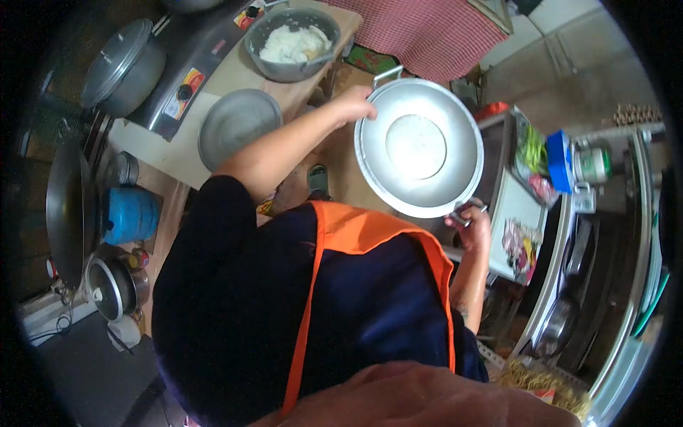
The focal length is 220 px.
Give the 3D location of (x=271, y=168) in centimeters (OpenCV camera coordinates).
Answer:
(-10.2, -7.4, 30.2)

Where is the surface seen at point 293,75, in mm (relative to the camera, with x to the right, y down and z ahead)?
(-145, -426, 541)

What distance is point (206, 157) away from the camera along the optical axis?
21.74 inches

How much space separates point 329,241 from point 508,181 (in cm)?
65.0

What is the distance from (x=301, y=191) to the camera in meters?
1.202

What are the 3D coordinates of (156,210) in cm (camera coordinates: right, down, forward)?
(-69.5, -3.3, 60.2)

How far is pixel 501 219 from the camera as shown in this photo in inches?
22.06

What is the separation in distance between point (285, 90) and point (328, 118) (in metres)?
0.383

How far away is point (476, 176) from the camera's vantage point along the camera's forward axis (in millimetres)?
387

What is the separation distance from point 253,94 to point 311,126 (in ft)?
1.208

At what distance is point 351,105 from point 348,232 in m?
0.202

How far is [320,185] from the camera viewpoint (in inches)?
46.75

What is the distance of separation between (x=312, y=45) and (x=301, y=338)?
0.764m

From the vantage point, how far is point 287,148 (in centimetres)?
31.0

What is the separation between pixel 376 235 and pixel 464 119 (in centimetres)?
31.9

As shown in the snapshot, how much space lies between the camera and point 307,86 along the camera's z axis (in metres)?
0.592

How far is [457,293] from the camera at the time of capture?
373 millimetres

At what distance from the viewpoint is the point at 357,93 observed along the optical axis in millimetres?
326
